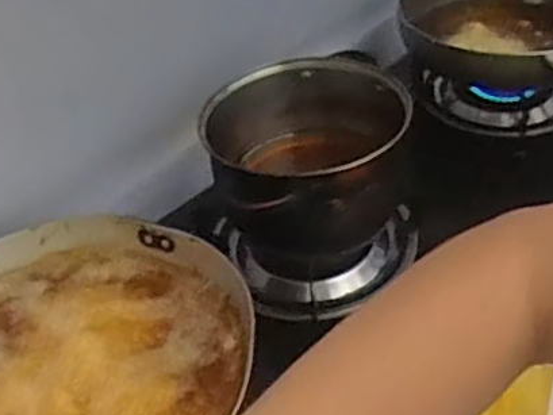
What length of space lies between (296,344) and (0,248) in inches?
11.50

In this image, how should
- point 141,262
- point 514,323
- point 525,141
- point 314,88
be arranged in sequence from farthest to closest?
point 525,141 > point 314,88 > point 141,262 > point 514,323

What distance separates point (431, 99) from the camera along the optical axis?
41.91 inches

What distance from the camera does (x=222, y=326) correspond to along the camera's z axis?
24.97 inches

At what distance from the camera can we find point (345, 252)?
760mm

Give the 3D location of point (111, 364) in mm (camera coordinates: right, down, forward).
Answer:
(-129, 122, 611)

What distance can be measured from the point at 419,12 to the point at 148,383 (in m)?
0.714

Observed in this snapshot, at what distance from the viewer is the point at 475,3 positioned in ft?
3.533

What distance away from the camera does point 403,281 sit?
0.337 m

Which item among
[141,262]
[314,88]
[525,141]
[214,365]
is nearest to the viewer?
[214,365]

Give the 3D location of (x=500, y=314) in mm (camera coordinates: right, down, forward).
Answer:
(91, 43, 308)

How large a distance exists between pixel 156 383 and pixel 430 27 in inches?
28.49

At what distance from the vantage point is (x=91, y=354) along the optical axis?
2.026 feet

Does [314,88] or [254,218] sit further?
[314,88]

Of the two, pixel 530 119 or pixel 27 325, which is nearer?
pixel 27 325

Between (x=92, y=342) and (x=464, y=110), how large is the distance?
60.9 centimetres

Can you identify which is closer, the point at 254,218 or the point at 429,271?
the point at 429,271

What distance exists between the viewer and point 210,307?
654 millimetres

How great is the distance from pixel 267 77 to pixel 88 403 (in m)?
0.394

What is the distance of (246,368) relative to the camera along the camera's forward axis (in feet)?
1.882

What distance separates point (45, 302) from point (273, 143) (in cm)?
32.6

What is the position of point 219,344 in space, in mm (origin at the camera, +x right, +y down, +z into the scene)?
(-45, 109, 619)

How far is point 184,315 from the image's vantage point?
64.6cm
